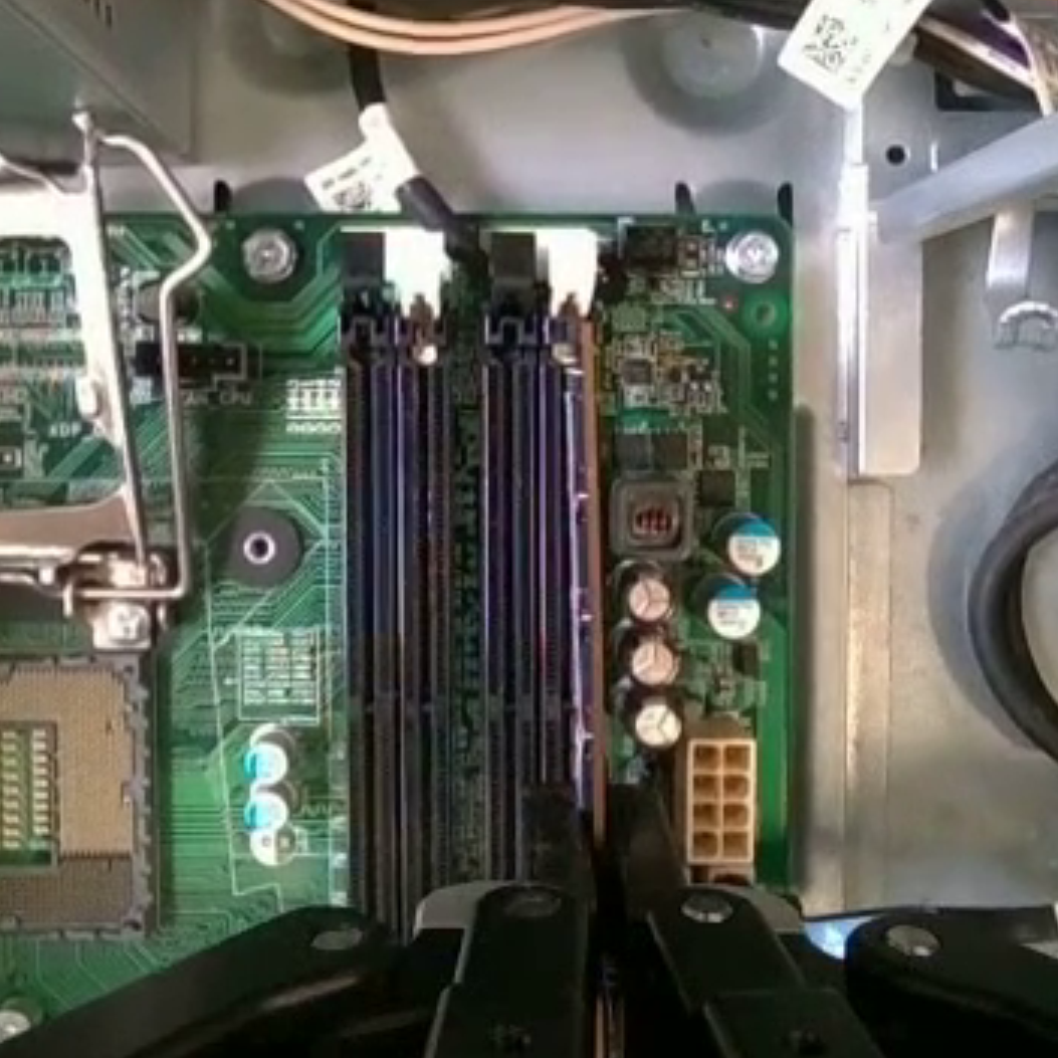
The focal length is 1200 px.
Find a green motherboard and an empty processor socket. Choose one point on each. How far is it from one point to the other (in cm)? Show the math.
Green motherboard: pixel (242, 655), depth ≈ 18.0 cm
Empty processor socket: pixel (1, 788), depth ≈ 17.8 cm
Difference in the image plane ≈ 4.1 cm
Depth difference = 18.0 - 17.8 = 0.2 cm
Total distance = √(difference in the image plane² + depth difference²) = √(4.1² + 0.2²) = 4.1 cm
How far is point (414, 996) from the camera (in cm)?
10.6
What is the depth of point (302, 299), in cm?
17.8
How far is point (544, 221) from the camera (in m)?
0.18
